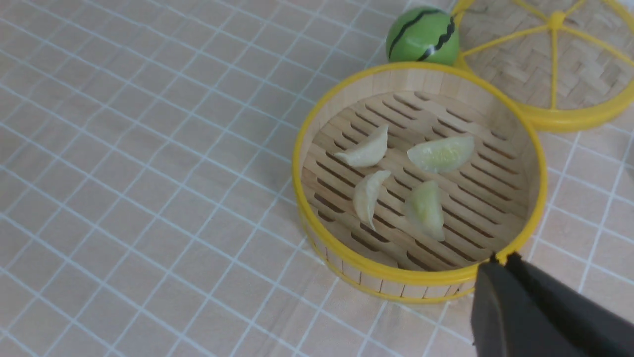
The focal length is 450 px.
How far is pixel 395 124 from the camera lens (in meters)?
0.463

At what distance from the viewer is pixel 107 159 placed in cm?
50.0

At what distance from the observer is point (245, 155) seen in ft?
1.606

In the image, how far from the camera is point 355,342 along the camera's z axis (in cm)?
39.1

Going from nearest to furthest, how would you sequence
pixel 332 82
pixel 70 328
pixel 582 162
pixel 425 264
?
pixel 425 264 → pixel 70 328 → pixel 582 162 → pixel 332 82

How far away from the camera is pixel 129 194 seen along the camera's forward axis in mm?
477

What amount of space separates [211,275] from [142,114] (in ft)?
0.725

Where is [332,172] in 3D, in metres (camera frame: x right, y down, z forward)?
(0.005, -0.014, 0.436)

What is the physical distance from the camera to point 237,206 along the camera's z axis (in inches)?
18.15

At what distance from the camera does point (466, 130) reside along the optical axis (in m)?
0.453

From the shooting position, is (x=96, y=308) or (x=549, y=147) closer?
(x=96, y=308)

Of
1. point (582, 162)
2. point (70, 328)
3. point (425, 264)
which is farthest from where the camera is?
point (582, 162)

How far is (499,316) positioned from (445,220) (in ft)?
1.052

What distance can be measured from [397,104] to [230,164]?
190 mm

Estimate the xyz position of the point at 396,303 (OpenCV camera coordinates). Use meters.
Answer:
(0.062, 0.104, 0.404)

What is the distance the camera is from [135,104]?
0.534 meters

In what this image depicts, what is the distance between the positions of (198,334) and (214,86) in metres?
0.287

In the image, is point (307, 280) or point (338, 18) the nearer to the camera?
point (307, 280)

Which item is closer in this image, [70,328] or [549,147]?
[70,328]

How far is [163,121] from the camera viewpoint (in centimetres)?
52.0

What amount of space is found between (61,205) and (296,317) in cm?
28.1

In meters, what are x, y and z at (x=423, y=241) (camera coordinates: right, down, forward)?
(0.083, 0.047, 0.385)

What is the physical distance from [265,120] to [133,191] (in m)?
0.160
